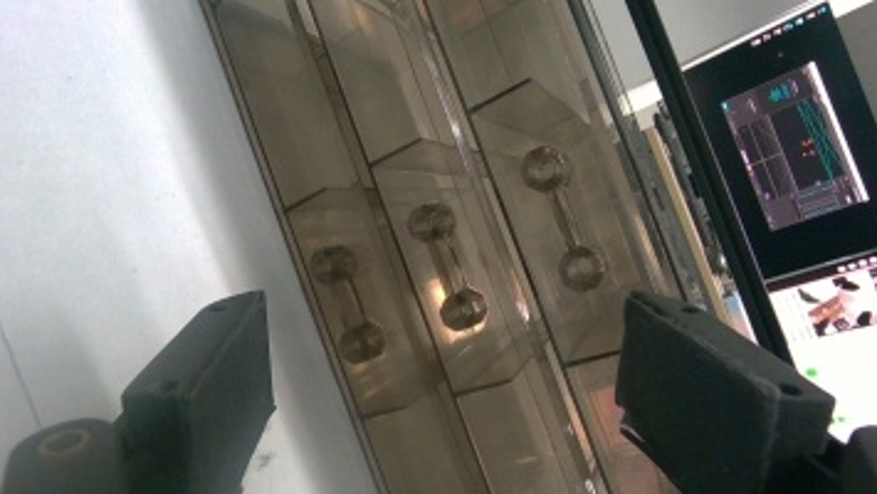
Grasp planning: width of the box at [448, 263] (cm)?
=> I'd put it at 2.7 cm.
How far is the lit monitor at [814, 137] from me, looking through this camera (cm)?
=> Estimated at 130.5 cm.
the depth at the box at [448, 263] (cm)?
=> About 14.8 cm.
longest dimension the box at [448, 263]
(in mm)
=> 69 mm or so.
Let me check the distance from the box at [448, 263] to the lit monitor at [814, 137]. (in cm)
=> It's about 158.0 cm.
